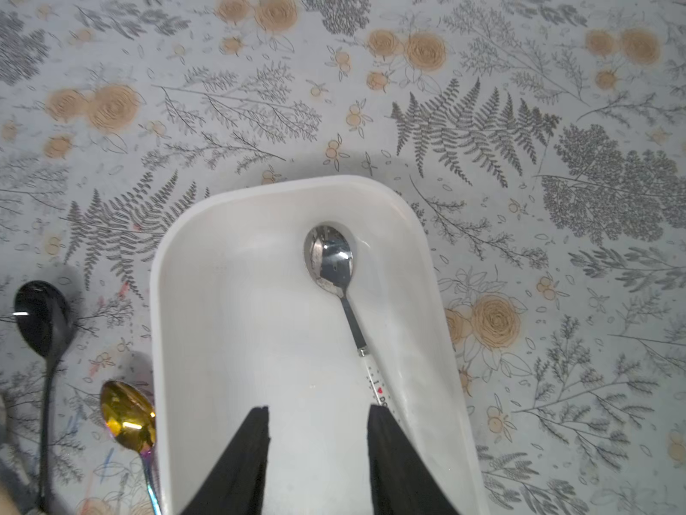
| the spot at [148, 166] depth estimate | 9.0 inches |
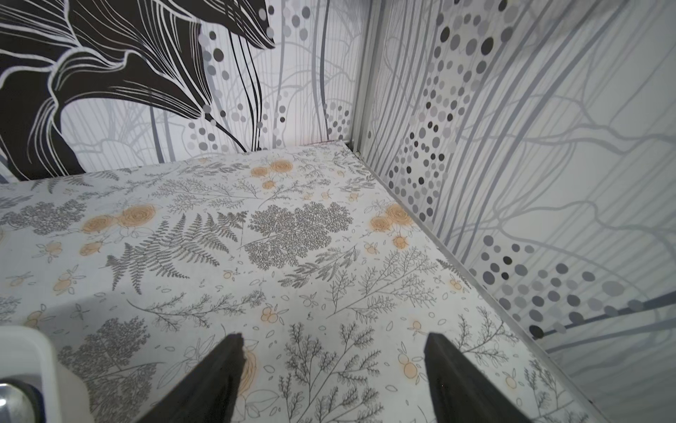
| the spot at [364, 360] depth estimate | 8.6 inches |
